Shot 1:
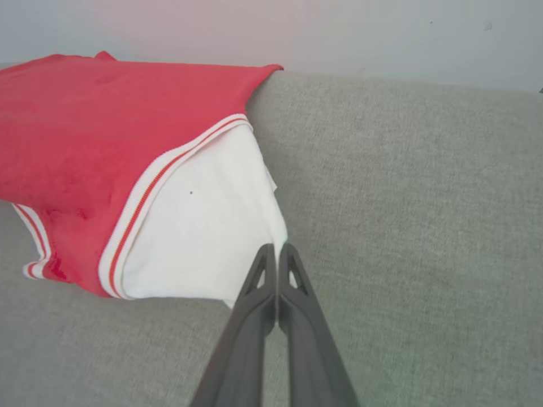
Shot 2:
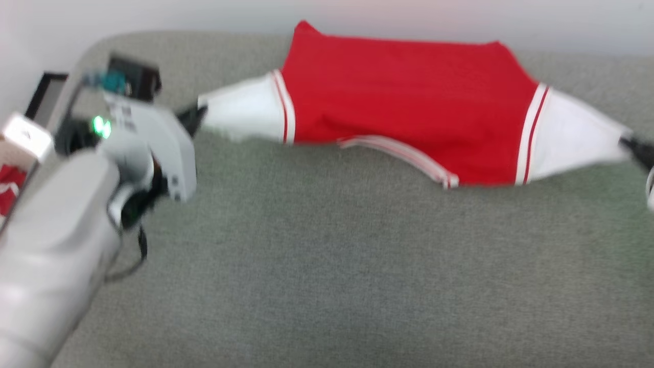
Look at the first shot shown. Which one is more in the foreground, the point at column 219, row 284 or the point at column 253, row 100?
point at column 219, row 284
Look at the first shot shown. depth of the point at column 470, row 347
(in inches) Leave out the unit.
5.9
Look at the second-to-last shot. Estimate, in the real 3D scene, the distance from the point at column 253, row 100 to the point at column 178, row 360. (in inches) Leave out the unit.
8.2
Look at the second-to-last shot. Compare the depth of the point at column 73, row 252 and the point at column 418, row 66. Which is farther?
point at column 418, row 66
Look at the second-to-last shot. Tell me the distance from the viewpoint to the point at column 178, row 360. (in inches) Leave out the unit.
6.7
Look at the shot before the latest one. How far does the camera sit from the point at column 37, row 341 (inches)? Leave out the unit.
7.5
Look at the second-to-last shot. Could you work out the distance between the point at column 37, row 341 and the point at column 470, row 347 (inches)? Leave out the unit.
10.9
